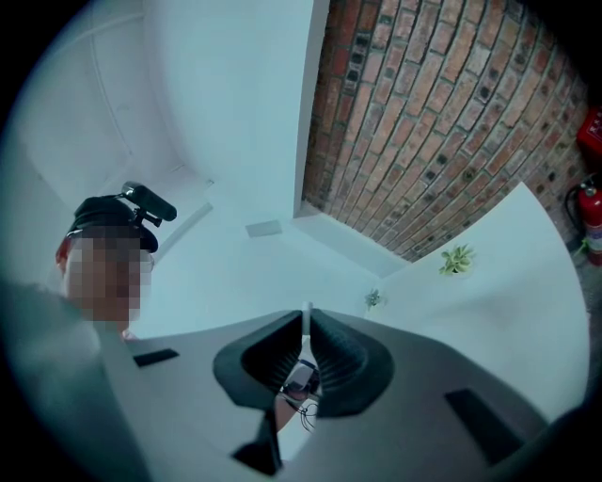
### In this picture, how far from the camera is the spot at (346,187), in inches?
about 27 in

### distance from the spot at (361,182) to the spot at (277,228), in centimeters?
about 58 cm

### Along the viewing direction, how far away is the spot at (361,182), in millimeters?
about 609 mm

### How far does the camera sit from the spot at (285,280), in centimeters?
about 82 cm

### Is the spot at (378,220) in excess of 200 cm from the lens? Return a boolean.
false

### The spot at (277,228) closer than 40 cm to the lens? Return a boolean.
false

